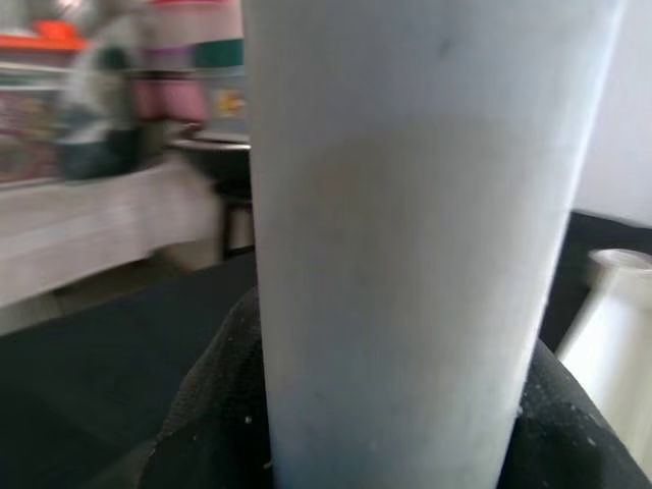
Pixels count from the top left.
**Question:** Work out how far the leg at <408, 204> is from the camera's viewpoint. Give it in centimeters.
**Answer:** around 5.4 centimeters

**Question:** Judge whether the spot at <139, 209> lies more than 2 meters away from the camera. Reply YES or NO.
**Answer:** NO

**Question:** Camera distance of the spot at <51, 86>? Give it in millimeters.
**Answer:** around 837 millimeters

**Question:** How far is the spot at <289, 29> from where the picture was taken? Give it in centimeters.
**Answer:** around 5.1 centimeters

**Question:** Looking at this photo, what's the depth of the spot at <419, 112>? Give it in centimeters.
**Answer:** around 5.0 centimeters

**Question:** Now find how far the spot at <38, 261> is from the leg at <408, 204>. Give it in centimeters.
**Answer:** around 101.8 centimeters

